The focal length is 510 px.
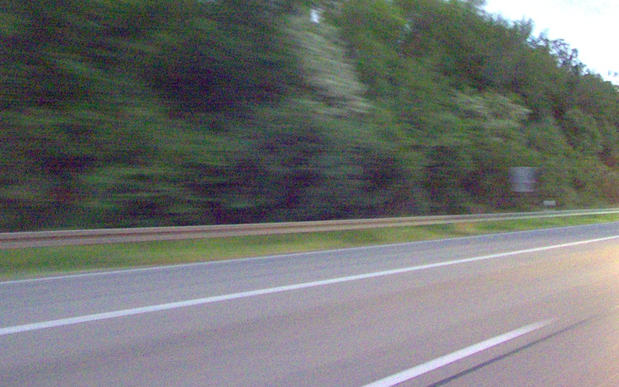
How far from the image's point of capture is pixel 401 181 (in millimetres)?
31494

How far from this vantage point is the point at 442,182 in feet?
124

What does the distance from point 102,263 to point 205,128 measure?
1749 cm

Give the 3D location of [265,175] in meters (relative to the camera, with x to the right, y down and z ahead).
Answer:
(-2.11, -0.83, 24.39)

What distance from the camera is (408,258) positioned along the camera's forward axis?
41.2ft

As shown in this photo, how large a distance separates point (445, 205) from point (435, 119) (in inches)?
273

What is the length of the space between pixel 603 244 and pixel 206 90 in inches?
871

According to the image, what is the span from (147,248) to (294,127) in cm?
1537

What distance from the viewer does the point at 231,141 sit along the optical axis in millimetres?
25762

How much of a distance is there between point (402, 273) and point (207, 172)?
1611 centimetres

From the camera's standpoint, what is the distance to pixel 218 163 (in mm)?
23435

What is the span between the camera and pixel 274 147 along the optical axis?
24959 millimetres

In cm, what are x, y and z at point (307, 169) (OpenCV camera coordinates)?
(-12, -110, 2475)

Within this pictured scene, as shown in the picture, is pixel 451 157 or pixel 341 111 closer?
pixel 341 111

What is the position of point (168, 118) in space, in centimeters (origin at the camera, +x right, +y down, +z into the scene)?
(-660, -338, 2359)

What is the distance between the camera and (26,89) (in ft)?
80.8

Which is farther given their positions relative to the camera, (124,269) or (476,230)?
(476,230)

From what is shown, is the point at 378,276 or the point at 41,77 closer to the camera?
the point at 378,276

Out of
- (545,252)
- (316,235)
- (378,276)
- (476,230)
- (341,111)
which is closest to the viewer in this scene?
(378,276)

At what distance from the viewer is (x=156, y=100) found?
2577cm

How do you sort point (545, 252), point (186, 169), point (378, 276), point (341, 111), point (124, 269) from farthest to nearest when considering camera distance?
point (341, 111), point (186, 169), point (545, 252), point (124, 269), point (378, 276)

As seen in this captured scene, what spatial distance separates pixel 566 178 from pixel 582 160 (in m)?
11.7

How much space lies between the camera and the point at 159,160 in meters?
22.7
